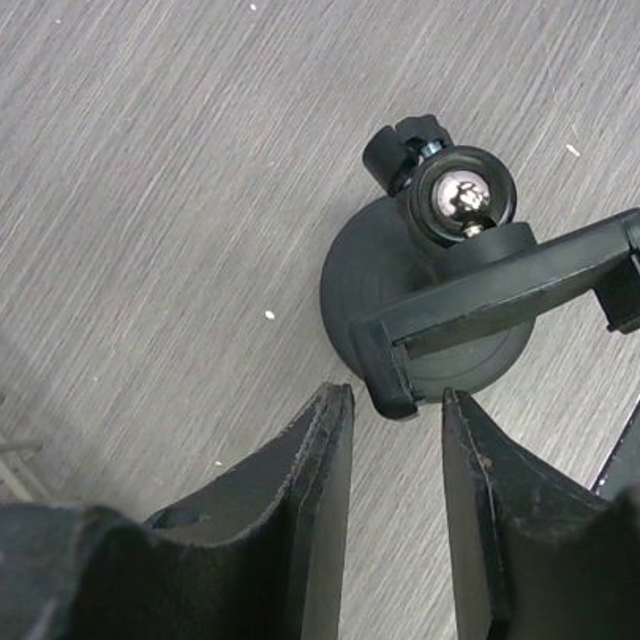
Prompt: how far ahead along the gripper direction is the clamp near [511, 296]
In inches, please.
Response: About 0.4 in, forward only.

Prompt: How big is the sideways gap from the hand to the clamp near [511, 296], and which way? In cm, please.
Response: 2.5 cm right.

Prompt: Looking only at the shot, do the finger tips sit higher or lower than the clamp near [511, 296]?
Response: In the shot, the finger tips appear lower than the clamp near [511, 296].

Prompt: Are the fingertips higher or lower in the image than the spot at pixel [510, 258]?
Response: In the image, the fingertips appear lower than the spot at pixel [510, 258].

